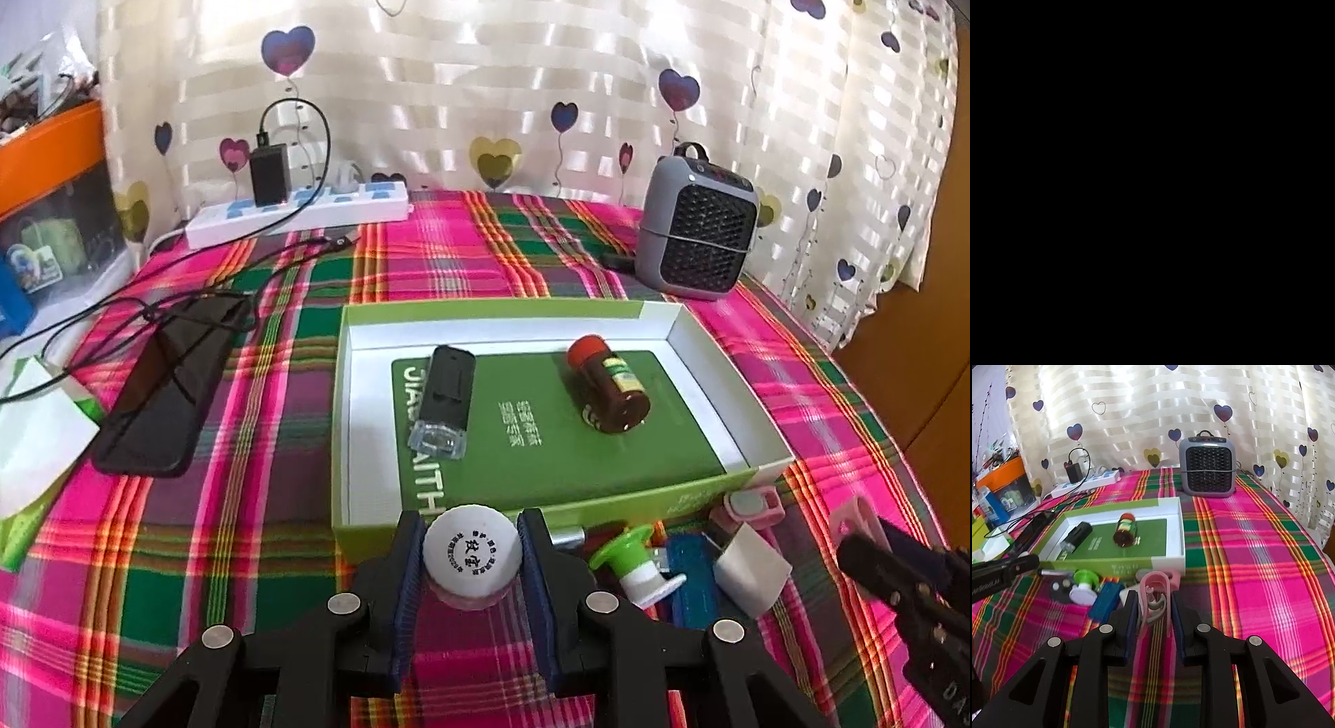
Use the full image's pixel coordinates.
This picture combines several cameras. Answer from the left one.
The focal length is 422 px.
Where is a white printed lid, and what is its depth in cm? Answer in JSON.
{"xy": [472, 551], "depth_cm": 10.4}
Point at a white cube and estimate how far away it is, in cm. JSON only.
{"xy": [752, 569], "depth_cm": 15.7}
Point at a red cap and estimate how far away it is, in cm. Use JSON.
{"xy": [587, 349], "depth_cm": 23.5}
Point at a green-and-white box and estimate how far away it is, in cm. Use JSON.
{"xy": [708, 352], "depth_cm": 25.5}
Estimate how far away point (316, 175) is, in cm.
45.1
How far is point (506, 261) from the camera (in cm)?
36.6
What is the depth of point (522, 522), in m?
0.11
